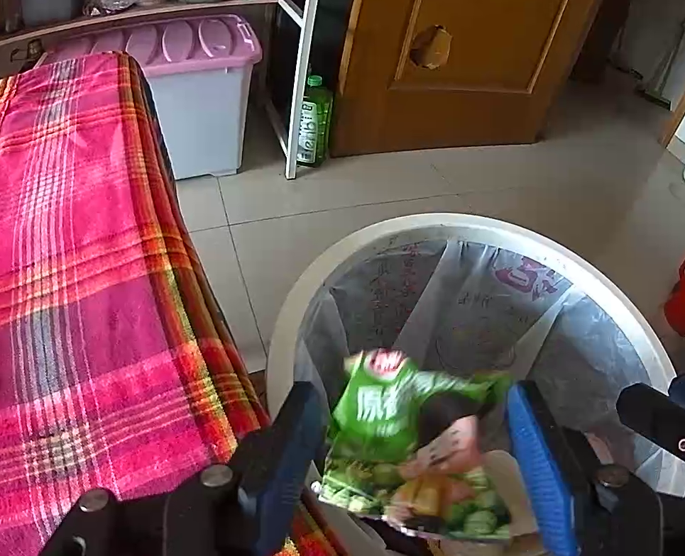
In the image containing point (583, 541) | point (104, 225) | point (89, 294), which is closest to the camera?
point (583, 541)

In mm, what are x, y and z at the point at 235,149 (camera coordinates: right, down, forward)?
(-258, -298, 975)

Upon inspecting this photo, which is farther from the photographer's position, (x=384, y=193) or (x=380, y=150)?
(x=380, y=150)

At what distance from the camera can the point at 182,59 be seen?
30.09 inches

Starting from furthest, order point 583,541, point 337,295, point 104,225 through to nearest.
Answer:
1. point 337,295
2. point 104,225
3. point 583,541

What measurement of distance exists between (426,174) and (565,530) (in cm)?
116.3

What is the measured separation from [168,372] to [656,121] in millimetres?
2984

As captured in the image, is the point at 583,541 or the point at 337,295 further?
the point at 337,295

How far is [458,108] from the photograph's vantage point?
1.158 m

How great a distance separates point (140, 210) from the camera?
187 millimetres

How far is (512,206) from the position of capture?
112.7 cm

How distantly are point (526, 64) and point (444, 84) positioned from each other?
295 millimetres

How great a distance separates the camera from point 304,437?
10.2cm

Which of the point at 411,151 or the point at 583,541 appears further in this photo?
the point at 411,151

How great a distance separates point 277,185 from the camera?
3.406 feet

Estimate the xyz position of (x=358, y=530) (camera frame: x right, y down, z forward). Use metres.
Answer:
(0.003, 0.095, 0.145)

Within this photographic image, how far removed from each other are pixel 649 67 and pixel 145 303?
11.710 ft

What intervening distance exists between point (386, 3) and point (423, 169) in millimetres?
479

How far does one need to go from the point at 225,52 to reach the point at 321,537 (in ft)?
2.990

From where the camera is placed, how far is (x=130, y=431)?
0.399 ft

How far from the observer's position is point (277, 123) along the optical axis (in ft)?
3.615

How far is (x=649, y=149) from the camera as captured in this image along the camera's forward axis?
1.715 meters

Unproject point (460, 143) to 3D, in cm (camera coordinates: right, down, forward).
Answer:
(35.7, -41.9, 127.5)
